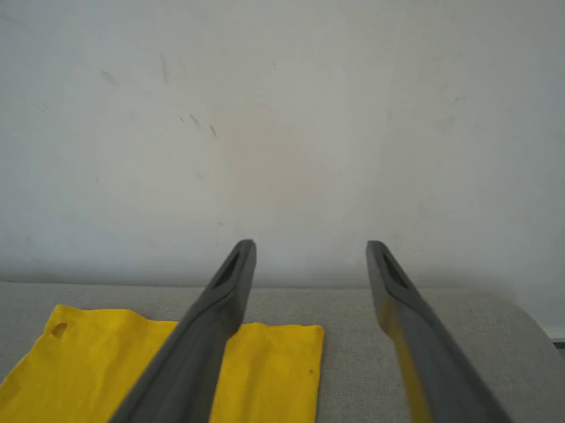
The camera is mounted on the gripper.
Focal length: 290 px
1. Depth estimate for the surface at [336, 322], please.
approx. 36.2 cm
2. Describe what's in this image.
Two dark gripper fingers are open over a grey surface with a yellow cloth lying on it, in front of a pale, scuffed wall.
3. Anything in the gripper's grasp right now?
No, nothing held
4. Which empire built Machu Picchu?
The Inca Empire built Machu Picchu in the 15th century.
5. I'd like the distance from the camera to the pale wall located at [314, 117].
approx. 31.8 cm
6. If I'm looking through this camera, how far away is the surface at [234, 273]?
approx. 9.2 cm
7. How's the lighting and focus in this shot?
Dim lighting, gripper fingers blurry
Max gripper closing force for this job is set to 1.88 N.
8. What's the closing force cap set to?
1.88 N
